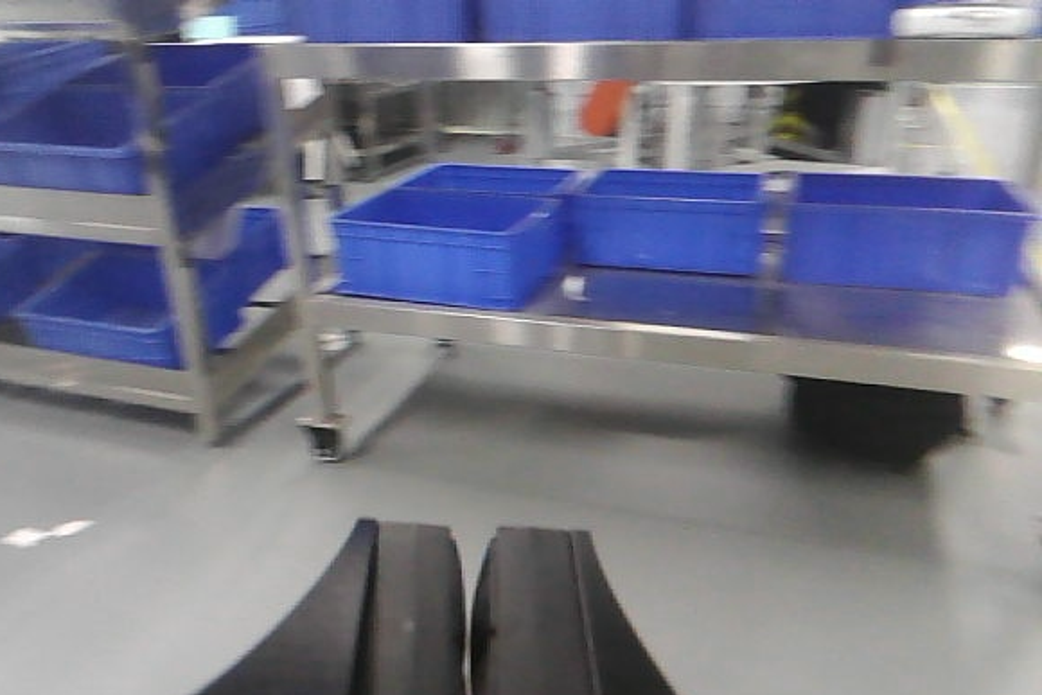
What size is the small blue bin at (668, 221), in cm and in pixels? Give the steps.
True size ≈ 37.1 cm
Opposite edges: (573, 218), (761, 225)
Size in pixels = √((761 - 573)² + (225 - 218)²) = 188 px
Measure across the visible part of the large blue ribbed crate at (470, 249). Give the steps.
True size ≈ 45.7 cm
Opposite edges: (338, 239), (561, 256)
Size in pixels = √((561 - 338)² + (256 - 239)²) = 224 px
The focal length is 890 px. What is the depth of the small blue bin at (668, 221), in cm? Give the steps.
Distance from the camera = focal length · true size / size in pixels = 890 · 37.1 / 188 = 175.6 cm
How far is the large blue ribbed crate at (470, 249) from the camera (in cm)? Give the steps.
Distance from the camera = focal length · true size / size in pixels = 890 · 45.7 / 224 = 181.6 cm
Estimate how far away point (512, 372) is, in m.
2.421
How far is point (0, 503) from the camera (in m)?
1.878
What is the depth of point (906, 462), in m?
1.942
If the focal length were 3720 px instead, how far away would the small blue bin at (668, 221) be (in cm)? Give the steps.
Distance from the camera = focal length · true size / size in pixels = 3720 · 37.1 / 188 = 734.1 cm
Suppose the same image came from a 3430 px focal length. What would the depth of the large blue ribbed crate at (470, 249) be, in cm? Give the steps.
Distance from the camera = focal length · true size / size in pixels = 3430 · 45.7 / 224 = 699.8 cm
